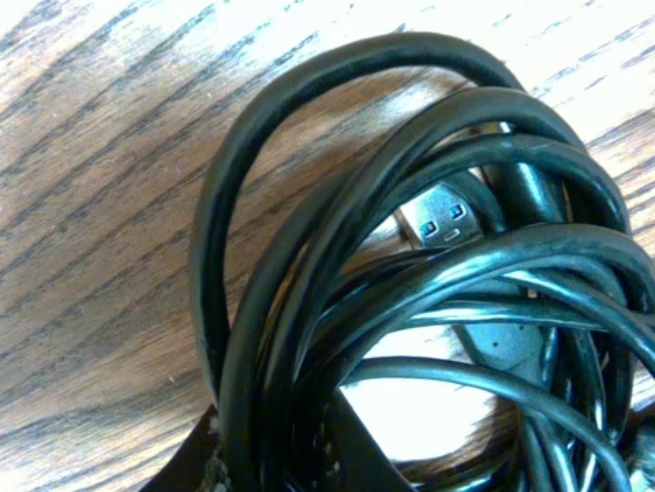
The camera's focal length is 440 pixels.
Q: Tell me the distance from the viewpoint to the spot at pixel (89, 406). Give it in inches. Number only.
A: 3.6
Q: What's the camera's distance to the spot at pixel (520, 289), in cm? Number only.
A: 8.4
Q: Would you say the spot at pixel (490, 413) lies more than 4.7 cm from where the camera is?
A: Yes.
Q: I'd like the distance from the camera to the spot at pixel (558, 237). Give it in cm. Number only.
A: 7.3
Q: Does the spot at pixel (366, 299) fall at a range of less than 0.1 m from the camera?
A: Yes.
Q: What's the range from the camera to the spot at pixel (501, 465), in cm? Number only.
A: 10.7
